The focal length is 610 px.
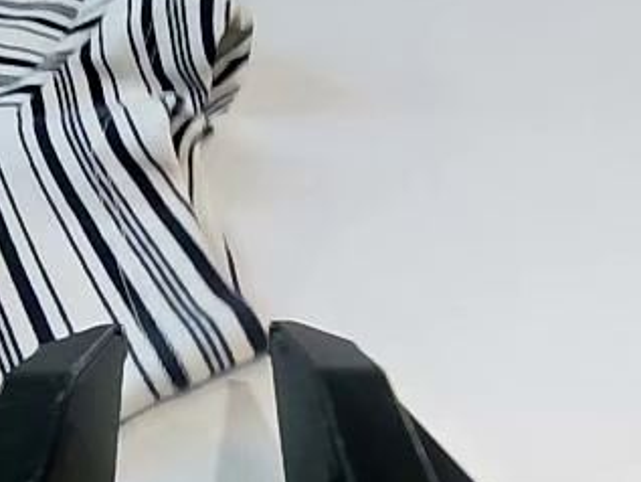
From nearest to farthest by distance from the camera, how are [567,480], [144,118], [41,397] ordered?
[41,397] < [567,480] < [144,118]

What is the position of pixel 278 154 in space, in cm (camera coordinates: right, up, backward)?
(-1.2, 2.3, -16.8)

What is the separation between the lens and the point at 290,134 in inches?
6.83

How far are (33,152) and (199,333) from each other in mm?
73

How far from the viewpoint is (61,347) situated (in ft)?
0.265

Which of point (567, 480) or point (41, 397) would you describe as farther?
point (567, 480)

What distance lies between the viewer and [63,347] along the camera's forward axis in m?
0.081

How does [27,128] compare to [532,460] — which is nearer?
[532,460]

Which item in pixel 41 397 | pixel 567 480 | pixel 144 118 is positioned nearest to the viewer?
pixel 41 397

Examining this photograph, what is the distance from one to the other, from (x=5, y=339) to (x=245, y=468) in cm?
6.1

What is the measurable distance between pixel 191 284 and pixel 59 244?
0.035m

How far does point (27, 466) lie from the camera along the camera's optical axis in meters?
0.056

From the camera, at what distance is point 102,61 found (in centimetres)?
17.0

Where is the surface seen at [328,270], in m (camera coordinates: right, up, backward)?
(0.002, -0.007, -0.145)

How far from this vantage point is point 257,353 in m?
0.128

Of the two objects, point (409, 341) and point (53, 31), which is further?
point (53, 31)

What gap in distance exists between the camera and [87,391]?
0.072 m

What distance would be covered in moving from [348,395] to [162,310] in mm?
69

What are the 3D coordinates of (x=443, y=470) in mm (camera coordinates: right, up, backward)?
(13, -24, -65)

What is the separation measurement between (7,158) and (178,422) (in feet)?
0.292

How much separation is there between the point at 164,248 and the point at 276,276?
27 millimetres

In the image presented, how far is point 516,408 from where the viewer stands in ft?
0.417

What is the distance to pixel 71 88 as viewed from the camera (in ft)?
0.555
